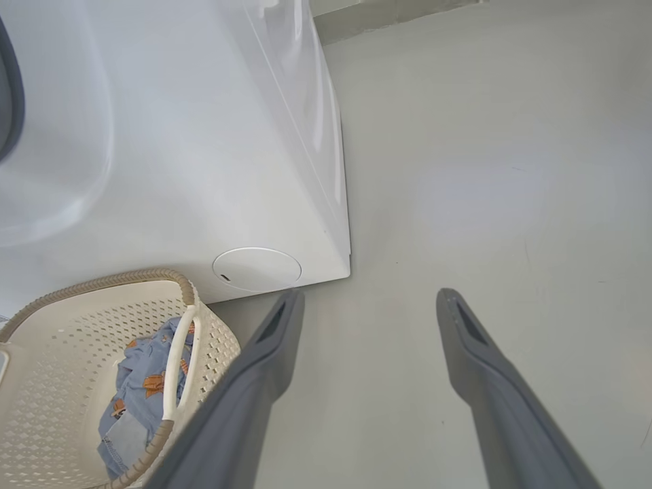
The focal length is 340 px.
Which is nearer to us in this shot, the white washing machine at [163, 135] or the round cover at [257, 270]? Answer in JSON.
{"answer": "white washing machine"}
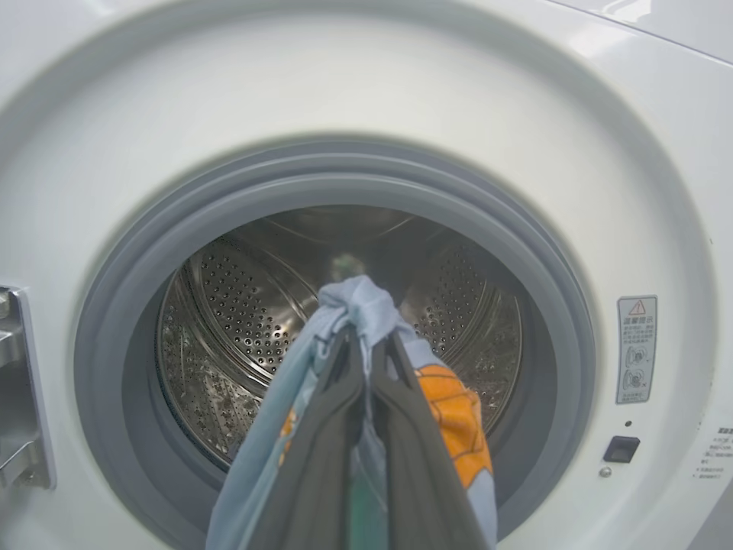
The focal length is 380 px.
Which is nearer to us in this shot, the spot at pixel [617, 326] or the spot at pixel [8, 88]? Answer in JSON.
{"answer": "spot at pixel [8, 88]"}
